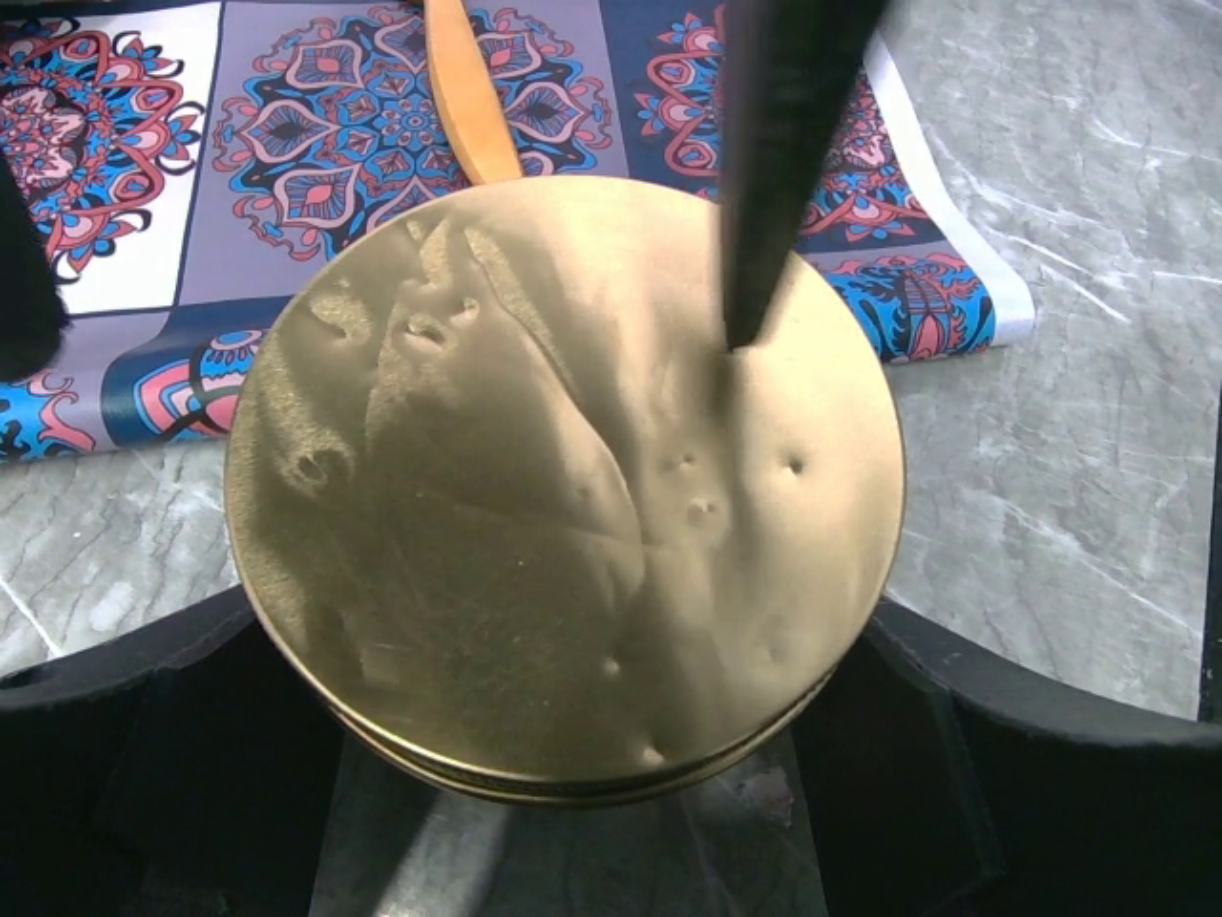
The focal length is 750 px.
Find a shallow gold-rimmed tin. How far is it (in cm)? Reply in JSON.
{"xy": [566, 549], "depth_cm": 8.4}
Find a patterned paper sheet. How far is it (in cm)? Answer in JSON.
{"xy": [201, 148], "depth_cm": 20.2}
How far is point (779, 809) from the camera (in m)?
0.135
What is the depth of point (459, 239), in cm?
10.1
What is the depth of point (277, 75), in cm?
21.5
